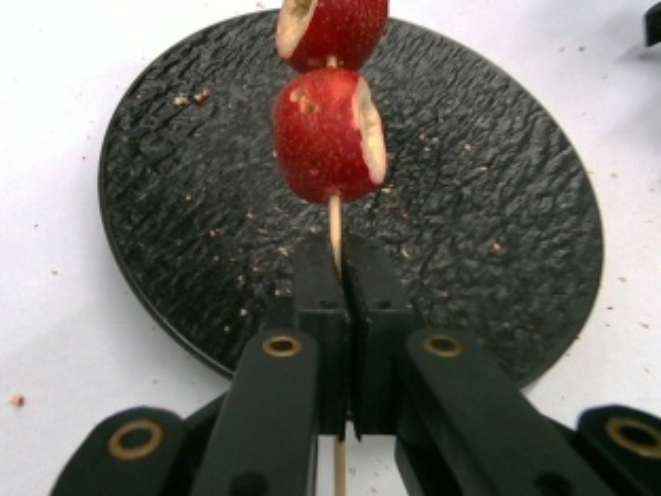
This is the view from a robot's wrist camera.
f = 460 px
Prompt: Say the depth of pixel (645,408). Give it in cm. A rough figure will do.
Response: 19 centimeters

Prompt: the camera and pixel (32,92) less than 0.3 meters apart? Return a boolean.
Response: True

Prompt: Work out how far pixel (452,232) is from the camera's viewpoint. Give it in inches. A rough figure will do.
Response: 8 inches

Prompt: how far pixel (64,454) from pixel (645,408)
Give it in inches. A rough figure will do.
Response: 8 inches

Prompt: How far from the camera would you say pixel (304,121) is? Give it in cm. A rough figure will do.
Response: 9 centimeters

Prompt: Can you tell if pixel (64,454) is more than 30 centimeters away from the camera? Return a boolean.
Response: False

